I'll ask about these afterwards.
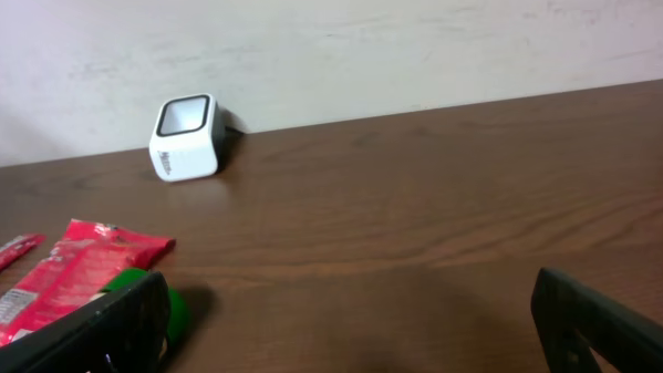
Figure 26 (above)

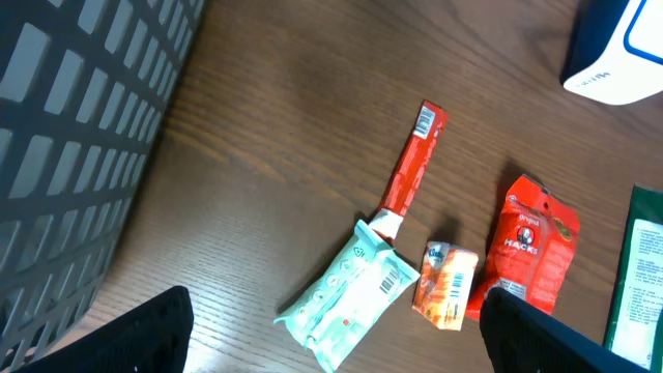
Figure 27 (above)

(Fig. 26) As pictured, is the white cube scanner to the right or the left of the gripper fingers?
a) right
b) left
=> b
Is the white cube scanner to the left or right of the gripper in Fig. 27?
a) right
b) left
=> a
